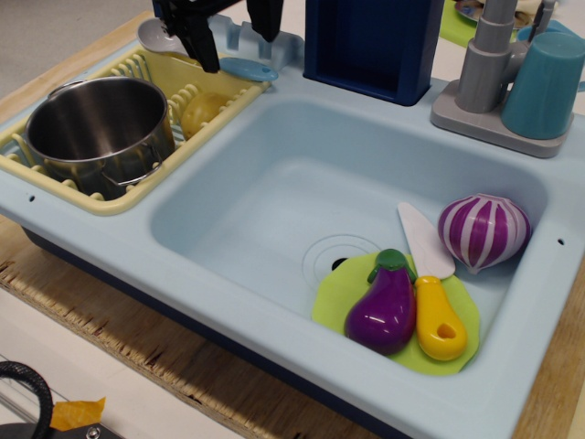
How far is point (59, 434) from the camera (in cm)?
25.5
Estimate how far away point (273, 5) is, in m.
0.390
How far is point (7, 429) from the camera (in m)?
0.257
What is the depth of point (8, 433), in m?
0.255
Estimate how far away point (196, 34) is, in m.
0.362
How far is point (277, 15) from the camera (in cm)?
39.9
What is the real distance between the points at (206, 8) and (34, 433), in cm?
26.9
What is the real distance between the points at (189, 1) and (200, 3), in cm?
1.2
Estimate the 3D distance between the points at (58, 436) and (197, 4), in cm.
26.8
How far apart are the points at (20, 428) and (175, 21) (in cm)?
25.0
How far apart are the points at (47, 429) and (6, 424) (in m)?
0.020
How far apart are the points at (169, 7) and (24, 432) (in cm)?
25.4
